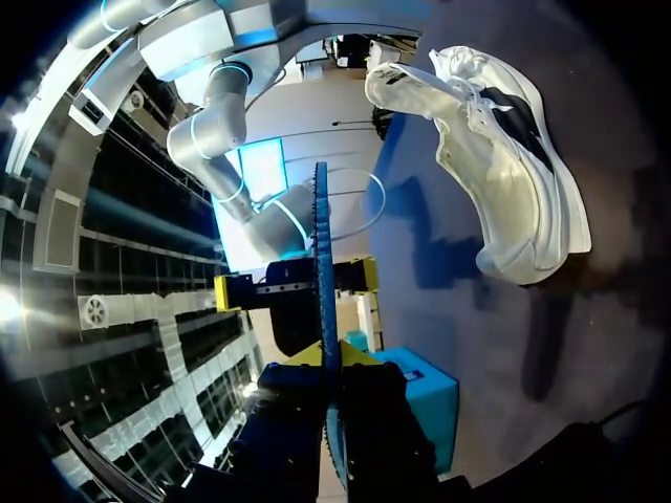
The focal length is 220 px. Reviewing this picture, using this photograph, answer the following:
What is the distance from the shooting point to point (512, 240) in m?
0.14

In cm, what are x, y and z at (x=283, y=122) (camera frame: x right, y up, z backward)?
(-58.3, 157.5, -220.6)

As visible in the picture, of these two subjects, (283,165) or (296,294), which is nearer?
(296,294)

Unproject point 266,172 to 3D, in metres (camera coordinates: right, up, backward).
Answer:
(-0.522, 0.661, -1.598)

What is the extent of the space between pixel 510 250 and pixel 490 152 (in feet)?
0.43

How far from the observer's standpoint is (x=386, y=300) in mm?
875

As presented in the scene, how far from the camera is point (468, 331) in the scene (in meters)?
0.32

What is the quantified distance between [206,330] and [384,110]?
569.3 cm

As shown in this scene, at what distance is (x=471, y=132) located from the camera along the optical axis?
0.17m

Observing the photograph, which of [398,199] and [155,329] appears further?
[155,329]

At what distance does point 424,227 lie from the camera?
1.525 feet

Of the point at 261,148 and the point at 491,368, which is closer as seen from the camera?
the point at 491,368

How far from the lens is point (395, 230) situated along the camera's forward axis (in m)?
0.66

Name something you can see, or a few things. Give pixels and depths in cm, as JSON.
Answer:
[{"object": "insole", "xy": [323, 262], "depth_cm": 10.0}, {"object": "shoe", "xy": [503, 156], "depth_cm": 16.2}]

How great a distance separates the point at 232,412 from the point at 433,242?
666.9 cm

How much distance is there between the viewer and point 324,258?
100 mm

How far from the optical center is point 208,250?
5314mm

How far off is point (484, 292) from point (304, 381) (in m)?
0.32
